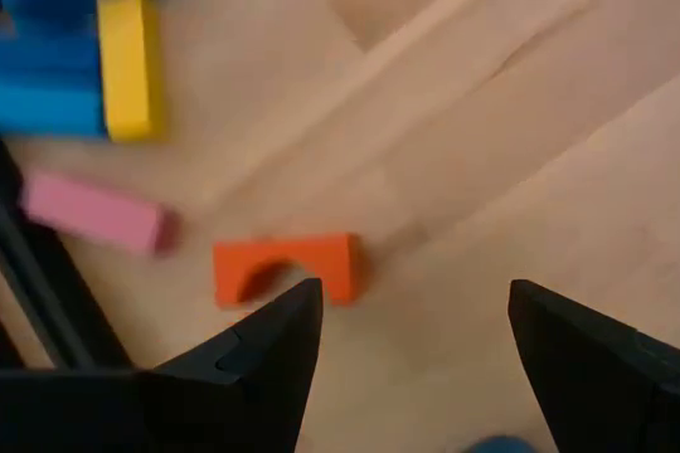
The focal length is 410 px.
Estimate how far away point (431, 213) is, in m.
0.192
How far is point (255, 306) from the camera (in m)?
0.204
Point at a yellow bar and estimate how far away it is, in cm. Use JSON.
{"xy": [129, 69], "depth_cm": 20.0}
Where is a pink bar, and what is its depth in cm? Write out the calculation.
Pixel: (95, 210)
Opposite edges: (90, 240), (108, 186)
Apparent size = √((108 - 90)² + (240 - 186)²) = 57 px
Physical size ≈ 2.8 cm
Distance = focal length × physical size / apparent size = 410 × 2.8 / 57 = 20.1 cm
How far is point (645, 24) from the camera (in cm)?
18.0
